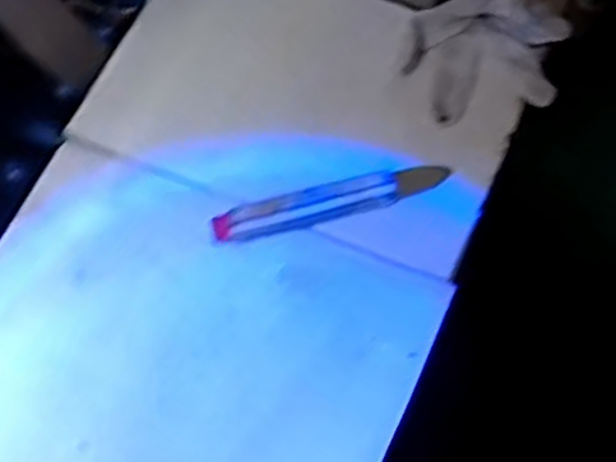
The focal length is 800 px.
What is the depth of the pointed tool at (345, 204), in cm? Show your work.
Edges: (211, 232), (451, 169)
Real size across the view ≈ 17.2 cm
Size in pixels = √((451 - 211)² + (232 - 169)²) = 248 px
Distance from the camera = focal length × real size / size in pixels = 800 × 17.2 / 248 = 55.5 cm
